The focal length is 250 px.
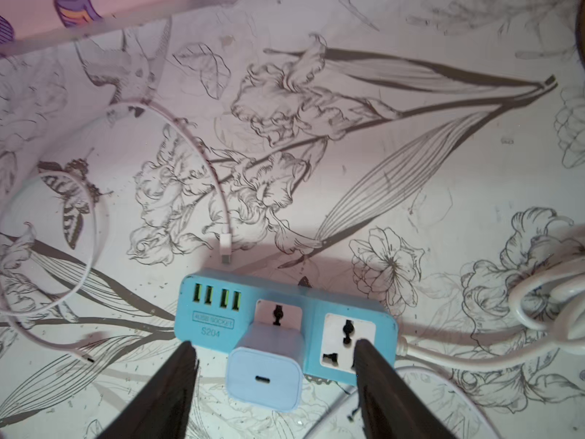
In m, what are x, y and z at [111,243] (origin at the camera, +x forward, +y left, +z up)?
(0.224, 0.175, -0.022)

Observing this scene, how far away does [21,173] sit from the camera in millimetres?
238

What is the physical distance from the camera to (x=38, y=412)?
0.726ft

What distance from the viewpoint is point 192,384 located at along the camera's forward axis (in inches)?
3.63

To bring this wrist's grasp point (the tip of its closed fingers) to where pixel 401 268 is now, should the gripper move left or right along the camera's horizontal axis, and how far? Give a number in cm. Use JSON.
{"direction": "right", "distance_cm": 9.2}

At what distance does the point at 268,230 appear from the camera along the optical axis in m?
0.21

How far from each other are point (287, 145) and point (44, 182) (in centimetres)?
25.4

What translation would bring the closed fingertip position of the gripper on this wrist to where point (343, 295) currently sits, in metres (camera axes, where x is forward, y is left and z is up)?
(0.104, -0.046, -0.006)

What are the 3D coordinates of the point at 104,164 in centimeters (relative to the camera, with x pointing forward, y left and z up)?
(23.0, 18.7, 5.1)

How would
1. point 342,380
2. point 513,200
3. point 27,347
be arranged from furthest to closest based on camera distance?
point 27,347, point 513,200, point 342,380

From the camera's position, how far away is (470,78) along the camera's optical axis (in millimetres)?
207

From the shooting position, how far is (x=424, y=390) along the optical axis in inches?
7.74

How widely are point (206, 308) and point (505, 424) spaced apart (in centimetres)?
22.9

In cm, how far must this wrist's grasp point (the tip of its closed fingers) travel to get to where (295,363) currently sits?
4.7

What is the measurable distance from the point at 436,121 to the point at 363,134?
0.06 m

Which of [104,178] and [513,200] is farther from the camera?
[104,178]

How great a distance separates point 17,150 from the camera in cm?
24.0

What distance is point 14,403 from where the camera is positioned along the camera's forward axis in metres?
0.22

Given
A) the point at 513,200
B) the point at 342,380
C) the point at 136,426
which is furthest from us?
the point at 513,200

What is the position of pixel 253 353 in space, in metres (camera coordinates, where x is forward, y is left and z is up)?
(0.137, 0.022, -0.070)

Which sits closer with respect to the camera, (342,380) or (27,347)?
(342,380)

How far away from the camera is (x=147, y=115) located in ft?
0.75

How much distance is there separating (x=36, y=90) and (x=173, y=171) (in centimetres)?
18.6

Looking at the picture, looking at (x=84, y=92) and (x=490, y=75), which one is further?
(x=84, y=92)

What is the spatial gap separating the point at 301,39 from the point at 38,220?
1.011 ft

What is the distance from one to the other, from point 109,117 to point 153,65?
66 mm

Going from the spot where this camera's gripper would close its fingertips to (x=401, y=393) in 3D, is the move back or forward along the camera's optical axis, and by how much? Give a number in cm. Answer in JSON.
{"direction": "back", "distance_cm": 2.4}
